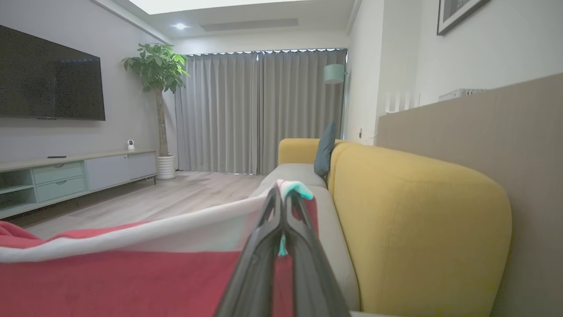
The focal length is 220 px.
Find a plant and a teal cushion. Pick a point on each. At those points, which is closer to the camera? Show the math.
Plant: at (157, 65), depth ≈ 293.4 cm
Teal cushion: at (325, 149), depth ≈ 183.9 cm
Comparison: 183.9 < 293.4
Closer: teal cushion
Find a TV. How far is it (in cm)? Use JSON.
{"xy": [49, 73], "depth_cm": 189.3}
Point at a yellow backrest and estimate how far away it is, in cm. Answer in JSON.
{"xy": [425, 215], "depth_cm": 48.3}
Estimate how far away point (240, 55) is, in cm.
359.5
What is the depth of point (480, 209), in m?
0.46
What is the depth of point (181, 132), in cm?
398.9
